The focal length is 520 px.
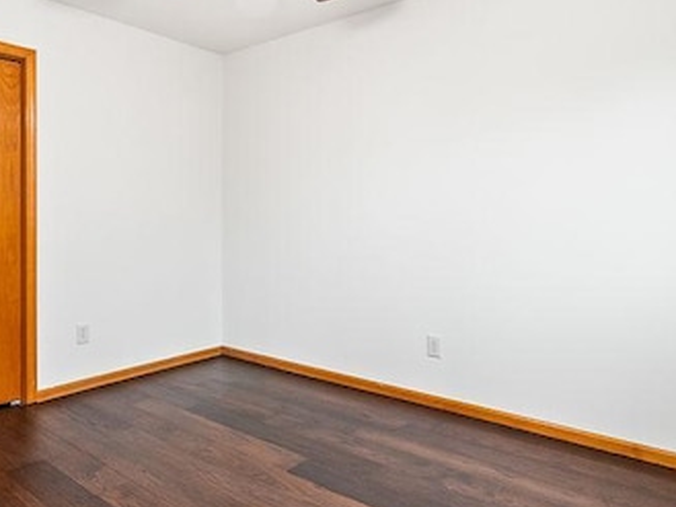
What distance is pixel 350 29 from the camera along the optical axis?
3447 mm

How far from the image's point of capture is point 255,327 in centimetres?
415

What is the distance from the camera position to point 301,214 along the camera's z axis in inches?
151

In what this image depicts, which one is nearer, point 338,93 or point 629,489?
point 629,489

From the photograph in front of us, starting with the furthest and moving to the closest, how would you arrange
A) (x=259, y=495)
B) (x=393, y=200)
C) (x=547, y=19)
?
1. (x=393, y=200)
2. (x=547, y=19)
3. (x=259, y=495)

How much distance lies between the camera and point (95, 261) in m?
3.33

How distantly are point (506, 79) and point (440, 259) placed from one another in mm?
1097

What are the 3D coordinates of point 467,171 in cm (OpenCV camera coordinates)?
(72, -50, 312)

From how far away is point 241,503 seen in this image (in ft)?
7.10

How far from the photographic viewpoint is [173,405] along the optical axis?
3.13m

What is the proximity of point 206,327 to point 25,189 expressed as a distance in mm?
1816

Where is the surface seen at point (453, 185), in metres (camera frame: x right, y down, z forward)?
(0.65, -0.42, 3.18)

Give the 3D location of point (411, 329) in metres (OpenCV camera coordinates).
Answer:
(0.42, 0.44, 3.40)

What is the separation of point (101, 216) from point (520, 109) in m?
2.68

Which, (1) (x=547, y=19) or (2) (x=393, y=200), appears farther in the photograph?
(2) (x=393, y=200)

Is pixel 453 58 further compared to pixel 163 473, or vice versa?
pixel 453 58

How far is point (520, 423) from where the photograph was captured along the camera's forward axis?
3.08m

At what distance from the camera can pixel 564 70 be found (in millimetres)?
2784

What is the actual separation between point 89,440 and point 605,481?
237 cm

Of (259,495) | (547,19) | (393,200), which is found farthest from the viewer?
(393,200)

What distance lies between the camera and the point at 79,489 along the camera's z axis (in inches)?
85.2

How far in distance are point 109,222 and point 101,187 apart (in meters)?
0.25

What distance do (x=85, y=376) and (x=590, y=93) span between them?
11.1ft
